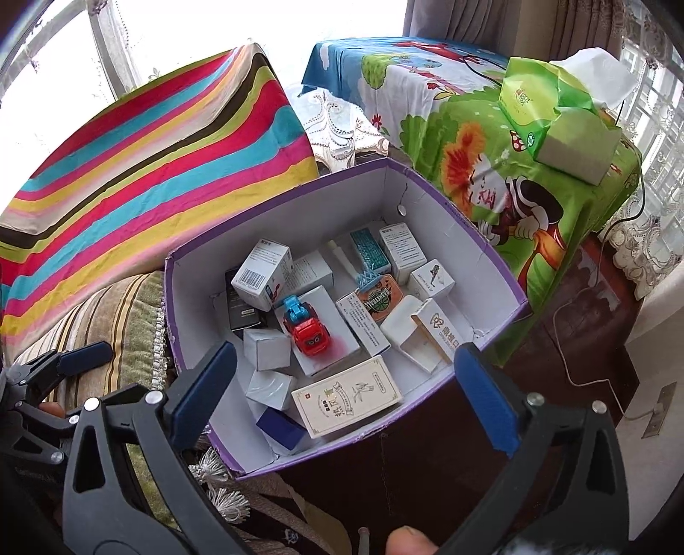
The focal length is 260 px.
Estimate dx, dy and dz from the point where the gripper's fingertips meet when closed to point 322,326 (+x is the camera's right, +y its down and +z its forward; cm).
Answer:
(-2.5, 2.3, 12.4)

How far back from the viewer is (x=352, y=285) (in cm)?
34.2

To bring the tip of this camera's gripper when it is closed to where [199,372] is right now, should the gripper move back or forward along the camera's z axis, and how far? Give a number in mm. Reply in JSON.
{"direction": "back", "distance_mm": 50}

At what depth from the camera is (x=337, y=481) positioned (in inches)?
24.67

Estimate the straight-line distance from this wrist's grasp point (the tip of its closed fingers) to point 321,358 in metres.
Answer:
0.148

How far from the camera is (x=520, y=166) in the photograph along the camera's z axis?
0.208m

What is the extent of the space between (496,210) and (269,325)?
0.297m

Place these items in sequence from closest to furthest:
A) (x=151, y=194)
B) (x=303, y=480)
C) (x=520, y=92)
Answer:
(x=520, y=92) → (x=151, y=194) → (x=303, y=480)

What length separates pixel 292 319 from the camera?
0.849 ft

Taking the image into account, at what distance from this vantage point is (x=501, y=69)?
39.1 cm

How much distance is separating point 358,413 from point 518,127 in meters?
0.322

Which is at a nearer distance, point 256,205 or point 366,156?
point 256,205

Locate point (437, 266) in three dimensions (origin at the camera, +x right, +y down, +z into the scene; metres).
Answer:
(0.111, 0.000, 0.308)

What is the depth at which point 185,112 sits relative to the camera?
46.2 centimetres

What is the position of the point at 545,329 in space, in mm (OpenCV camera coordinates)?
(791, 252, 804)

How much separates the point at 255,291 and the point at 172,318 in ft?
0.302

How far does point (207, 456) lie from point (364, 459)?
2.362ft

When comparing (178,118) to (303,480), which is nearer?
(178,118)

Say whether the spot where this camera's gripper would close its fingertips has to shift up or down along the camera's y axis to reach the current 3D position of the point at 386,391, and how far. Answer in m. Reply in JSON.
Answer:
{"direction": "down", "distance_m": 0.082}

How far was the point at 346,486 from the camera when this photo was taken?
2.018ft

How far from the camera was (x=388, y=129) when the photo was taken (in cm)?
40.1

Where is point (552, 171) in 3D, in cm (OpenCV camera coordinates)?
(19.1, -8.8, 17.8)

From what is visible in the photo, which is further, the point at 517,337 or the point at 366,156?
the point at 366,156

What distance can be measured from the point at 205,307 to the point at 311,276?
0.145 m

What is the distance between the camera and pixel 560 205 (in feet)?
0.607

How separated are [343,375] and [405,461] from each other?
693mm

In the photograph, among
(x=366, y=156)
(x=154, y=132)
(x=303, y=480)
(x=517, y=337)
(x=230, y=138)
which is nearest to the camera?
(x=517, y=337)
